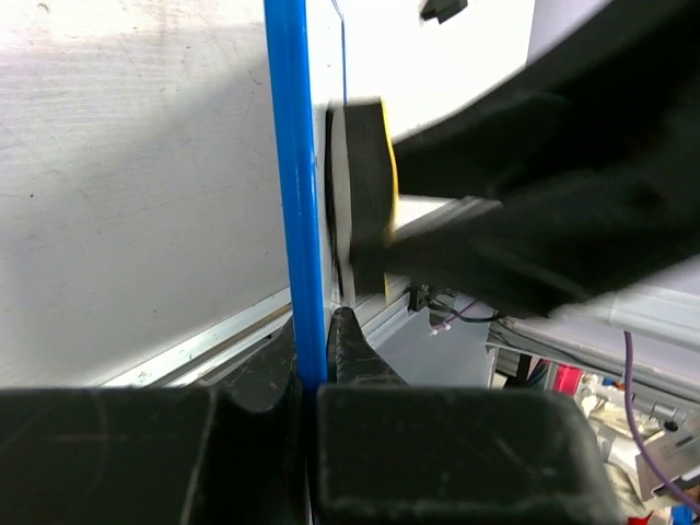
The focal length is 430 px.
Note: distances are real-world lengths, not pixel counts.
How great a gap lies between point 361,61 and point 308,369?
0.328 meters

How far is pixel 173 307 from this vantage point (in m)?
0.271

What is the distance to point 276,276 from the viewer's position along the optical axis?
1.113ft

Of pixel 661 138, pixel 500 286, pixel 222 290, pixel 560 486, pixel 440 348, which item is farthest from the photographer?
pixel 440 348

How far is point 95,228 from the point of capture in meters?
0.220

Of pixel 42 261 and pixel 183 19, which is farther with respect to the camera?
pixel 183 19

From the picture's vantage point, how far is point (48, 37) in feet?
0.603

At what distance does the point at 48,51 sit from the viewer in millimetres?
185

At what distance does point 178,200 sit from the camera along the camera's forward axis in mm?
254

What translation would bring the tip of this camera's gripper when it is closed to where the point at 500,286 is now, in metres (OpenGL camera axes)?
(0.064, 0.010, -0.008)

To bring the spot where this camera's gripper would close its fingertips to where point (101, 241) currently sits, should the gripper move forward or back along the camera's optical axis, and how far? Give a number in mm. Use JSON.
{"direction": "forward", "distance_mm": 75}

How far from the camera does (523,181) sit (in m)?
0.178

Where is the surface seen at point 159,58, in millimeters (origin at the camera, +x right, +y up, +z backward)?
(-96, 109, -223)

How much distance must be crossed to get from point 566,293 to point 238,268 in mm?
218

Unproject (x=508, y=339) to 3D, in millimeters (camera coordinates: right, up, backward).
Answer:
(333, -146, -857)

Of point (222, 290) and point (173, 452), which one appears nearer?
point (173, 452)

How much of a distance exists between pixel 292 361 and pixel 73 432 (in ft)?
0.204

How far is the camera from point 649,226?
0.118m

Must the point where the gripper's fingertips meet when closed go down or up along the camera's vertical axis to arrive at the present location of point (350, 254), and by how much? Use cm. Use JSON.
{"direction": "up", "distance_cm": 2.1}

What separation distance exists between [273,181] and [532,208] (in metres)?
0.217

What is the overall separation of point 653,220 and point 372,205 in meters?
0.077

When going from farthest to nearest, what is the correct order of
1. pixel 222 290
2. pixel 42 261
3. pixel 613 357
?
pixel 613 357
pixel 222 290
pixel 42 261

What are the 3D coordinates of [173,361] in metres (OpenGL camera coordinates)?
(-0.112, -0.063, -0.284)

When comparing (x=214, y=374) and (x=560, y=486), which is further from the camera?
(x=214, y=374)

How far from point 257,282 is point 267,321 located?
0.133ft

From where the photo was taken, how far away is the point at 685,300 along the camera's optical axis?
42.2 centimetres

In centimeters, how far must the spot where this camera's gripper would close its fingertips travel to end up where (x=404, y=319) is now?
41.2
